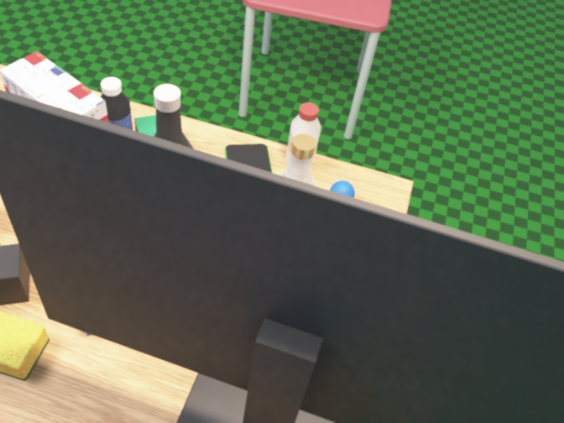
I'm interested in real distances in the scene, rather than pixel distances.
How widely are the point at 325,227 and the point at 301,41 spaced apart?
7.052 feet

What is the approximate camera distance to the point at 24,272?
0.828 meters

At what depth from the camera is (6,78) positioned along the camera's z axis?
32.76 inches

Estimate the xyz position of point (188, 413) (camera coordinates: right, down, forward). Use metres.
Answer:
(-0.117, 0.252, 0.754)

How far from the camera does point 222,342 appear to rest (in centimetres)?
61.1

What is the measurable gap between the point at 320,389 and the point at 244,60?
4.937 ft

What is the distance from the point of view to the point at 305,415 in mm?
769

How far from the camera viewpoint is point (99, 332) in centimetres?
68.9

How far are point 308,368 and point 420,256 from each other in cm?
17.4

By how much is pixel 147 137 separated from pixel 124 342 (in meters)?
0.343

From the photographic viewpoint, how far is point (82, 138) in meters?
0.440

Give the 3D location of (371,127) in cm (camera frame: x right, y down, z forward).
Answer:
(31.9, -29.8, 217.4)

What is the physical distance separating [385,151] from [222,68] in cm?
70.1

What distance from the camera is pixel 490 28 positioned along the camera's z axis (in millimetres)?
2661

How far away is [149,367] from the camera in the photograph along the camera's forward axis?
797mm

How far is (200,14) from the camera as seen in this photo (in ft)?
8.225

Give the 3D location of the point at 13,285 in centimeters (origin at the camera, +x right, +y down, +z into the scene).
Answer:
(-35.8, 9.9, 80.0)
